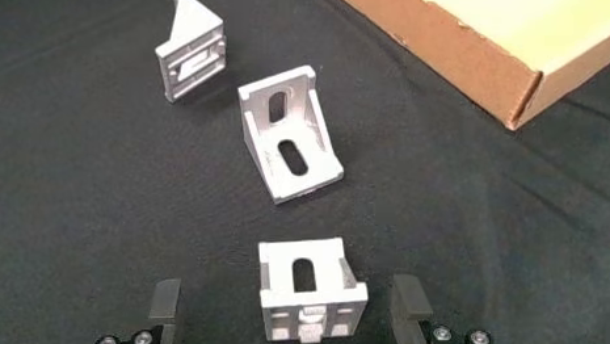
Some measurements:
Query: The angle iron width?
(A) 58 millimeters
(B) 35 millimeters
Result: (B) 35 millimeters
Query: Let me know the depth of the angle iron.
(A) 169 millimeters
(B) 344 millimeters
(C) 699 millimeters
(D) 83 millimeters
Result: (A) 169 millimeters
